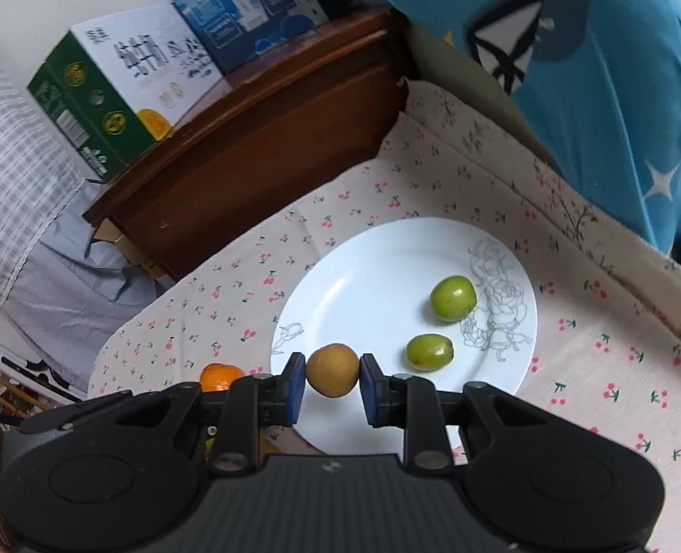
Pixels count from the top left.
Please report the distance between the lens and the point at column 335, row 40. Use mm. 299 mm
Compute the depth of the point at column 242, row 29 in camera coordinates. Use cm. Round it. 46 cm
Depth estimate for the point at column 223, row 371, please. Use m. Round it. 0.28 m
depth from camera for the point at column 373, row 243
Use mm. 308 mm
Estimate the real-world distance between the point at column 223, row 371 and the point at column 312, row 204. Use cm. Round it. 22 cm
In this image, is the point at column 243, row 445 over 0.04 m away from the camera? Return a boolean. true
